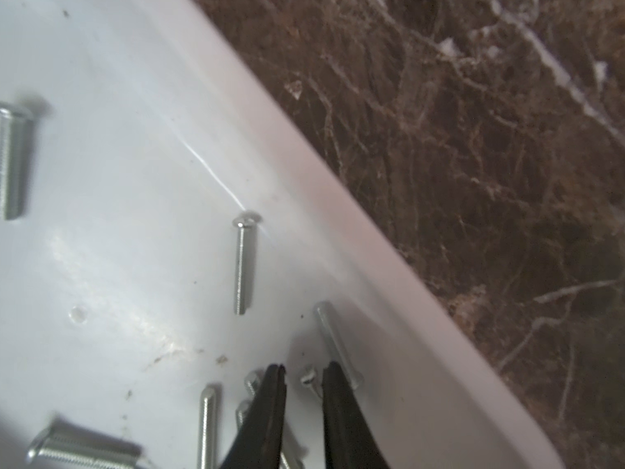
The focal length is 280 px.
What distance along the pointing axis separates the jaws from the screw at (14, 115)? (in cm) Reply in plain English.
The along-axis distance from the fingertips to the screw at (14, 115) works out to 2.7 cm.
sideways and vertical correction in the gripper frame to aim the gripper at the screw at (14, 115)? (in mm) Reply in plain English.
In the tool frame, pointing the fingers straight at the screw at (14, 115) calls for a shift of 90 mm left and 78 mm up.
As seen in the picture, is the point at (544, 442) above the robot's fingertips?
No.
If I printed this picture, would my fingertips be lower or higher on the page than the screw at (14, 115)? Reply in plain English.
In the picture, the fingertips appear lower than the screw at (14, 115).
